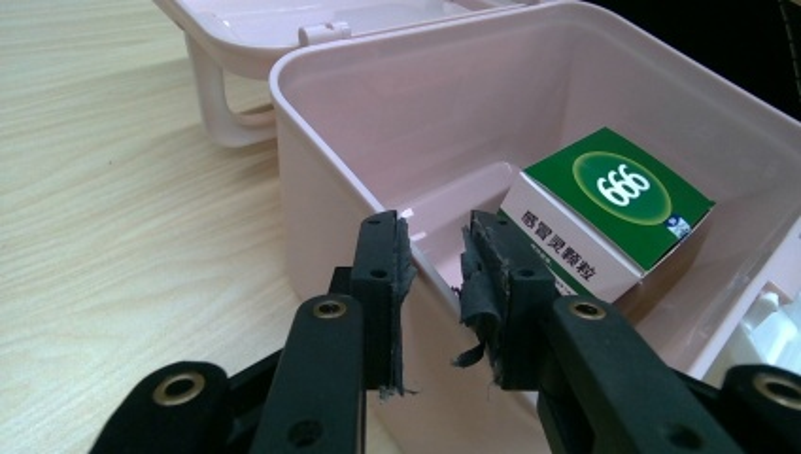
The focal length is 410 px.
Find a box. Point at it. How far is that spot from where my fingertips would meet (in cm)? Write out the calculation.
Where the fingertips would meet: at (435, 254), depth ~ 11.4 cm
Box: at (605, 209), depth ~ 20.4 cm
Ahead = object depth - fingertip depth = 20.4 - 11.4 = 9.0 cm
Right of the fingertips ~ 9.3 cm
Down from the fingertips ~ -1.7 cm
Total distance = sqrt(ahead**2 + right**2 + down**2) = sqrt(9.0**2 + 9.3**2 + (-1.7)**2) = 13.1 cm
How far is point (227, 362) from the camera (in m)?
0.202
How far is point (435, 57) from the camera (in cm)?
20.0
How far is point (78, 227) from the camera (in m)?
0.231
